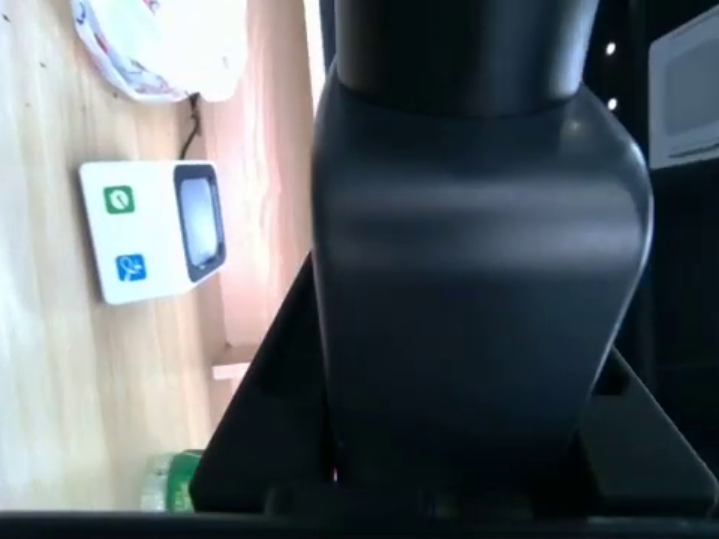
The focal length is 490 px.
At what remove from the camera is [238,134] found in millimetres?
730

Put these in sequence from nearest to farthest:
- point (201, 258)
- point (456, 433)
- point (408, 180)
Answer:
point (408, 180) < point (456, 433) < point (201, 258)

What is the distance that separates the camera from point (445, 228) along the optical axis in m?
0.050

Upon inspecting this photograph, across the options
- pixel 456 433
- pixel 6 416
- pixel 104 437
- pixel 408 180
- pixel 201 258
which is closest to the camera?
pixel 408 180

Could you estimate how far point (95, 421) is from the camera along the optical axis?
13.05 inches

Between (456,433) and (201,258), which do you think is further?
(201,258)

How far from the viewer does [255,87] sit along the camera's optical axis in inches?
28.65

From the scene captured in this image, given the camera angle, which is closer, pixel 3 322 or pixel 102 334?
pixel 3 322

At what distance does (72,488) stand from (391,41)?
13.31 inches

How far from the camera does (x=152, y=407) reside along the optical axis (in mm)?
427

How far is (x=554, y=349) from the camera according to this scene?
0.059 metres

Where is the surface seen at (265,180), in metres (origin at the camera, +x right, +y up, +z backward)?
(-0.136, 0.132, -0.738)

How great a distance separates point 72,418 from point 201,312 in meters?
0.316

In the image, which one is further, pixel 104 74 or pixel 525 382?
pixel 104 74

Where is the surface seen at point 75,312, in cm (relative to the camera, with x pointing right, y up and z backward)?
(-17.8, -2.7, -32.1)

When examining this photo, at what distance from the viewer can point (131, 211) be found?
340 mm

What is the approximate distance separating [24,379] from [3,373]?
16 millimetres

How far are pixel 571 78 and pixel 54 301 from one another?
31.8cm

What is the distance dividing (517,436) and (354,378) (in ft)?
0.086

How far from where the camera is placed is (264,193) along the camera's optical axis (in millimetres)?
739

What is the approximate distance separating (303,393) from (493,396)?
3.4 centimetres

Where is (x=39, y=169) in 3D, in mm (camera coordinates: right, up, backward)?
(-183, 57, -294)

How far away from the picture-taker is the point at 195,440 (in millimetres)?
534
